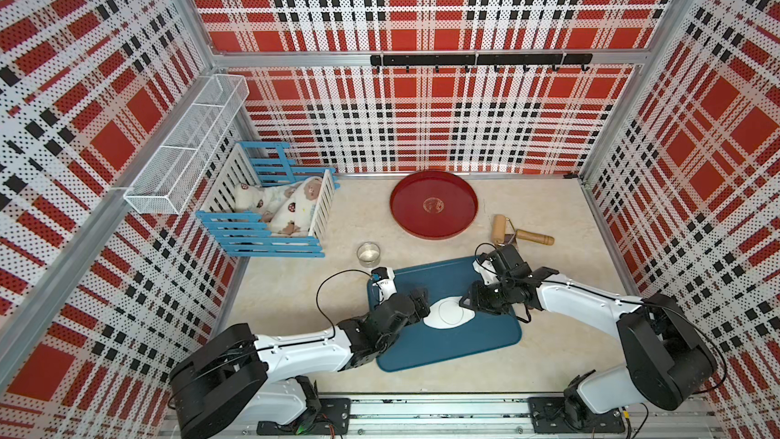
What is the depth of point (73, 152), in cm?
55.8
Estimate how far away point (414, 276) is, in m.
0.978
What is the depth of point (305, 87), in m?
1.007
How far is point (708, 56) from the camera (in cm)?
75.8
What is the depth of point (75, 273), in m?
0.532
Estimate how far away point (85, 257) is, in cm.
54.3
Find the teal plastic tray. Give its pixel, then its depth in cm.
(371, 286), 94.7 cm
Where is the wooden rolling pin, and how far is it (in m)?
(504, 233), 1.052 m
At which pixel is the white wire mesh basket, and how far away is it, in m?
(167, 180), 0.705 m
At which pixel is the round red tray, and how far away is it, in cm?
(439, 205), 114.3 cm
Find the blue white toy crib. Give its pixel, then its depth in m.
(254, 203), 1.059 m
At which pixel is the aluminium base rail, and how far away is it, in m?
(561, 428), 0.731 m
